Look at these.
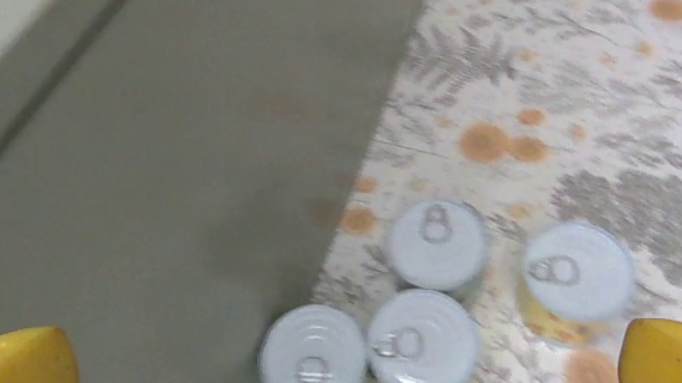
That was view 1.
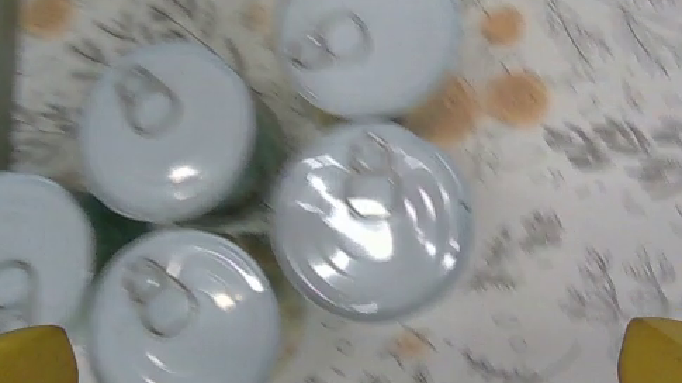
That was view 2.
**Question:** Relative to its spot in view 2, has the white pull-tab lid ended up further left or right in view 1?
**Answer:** right

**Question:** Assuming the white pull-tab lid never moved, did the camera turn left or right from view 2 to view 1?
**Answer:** left

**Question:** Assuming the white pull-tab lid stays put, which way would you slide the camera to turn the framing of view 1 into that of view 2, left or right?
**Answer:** right

